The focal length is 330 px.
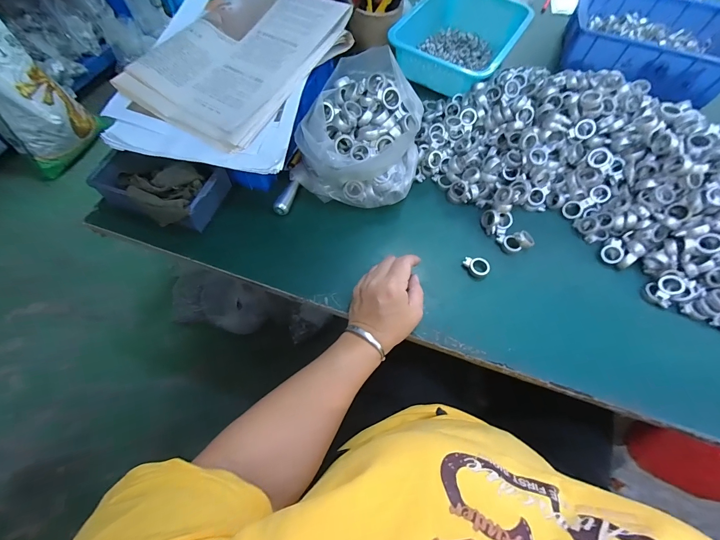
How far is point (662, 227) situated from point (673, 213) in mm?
21

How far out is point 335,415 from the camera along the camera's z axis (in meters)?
0.31

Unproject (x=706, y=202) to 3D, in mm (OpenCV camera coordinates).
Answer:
(424, -83, 399)

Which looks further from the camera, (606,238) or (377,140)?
(606,238)

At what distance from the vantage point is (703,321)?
0.41m

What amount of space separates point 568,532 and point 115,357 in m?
1.37

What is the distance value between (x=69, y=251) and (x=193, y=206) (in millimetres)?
1173

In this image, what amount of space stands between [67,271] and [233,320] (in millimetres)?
705

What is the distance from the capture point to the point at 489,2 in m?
0.65

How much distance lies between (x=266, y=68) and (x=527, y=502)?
519 mm

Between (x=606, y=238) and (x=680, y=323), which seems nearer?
(x=680, y=323)

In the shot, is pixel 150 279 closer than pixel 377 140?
No

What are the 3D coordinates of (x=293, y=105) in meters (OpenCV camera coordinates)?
(-0.085, -0.210, 0.417)

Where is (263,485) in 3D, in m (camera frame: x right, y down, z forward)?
(-0.071, 0.158, 0.240)

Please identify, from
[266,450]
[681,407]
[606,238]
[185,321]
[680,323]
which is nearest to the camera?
[266,450]

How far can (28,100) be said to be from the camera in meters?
1.08

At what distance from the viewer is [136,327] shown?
47.98 inches

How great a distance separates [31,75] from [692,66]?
5.791 ft

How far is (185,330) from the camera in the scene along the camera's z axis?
1.08 metres

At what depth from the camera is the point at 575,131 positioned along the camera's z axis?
18.22 inches

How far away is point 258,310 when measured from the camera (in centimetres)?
102.7

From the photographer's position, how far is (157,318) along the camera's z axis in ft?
4.20

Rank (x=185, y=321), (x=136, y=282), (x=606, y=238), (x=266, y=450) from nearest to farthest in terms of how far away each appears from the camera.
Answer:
(x=266, y=450) < (x=606, y=238) < (x=185, y=321) < (x=136, y=282)
